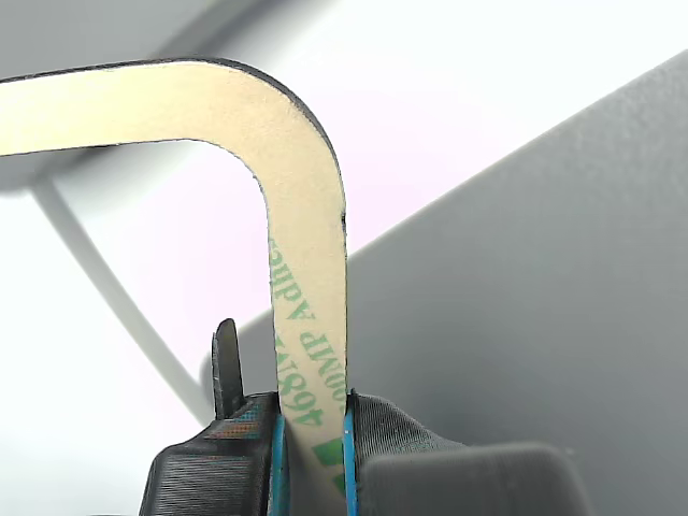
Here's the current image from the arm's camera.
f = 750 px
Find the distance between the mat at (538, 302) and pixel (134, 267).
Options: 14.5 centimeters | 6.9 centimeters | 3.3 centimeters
14.5 centimeters
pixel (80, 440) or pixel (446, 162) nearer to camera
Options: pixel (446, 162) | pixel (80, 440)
pixel (446, 162)
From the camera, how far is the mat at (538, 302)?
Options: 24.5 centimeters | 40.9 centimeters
24.5 centimeters
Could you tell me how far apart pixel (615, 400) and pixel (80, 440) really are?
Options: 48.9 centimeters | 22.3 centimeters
22.3 centimeters
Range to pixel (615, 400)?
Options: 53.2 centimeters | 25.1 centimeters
25.1 centimeters
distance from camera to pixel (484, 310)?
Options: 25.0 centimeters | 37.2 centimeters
25.0 centimeters
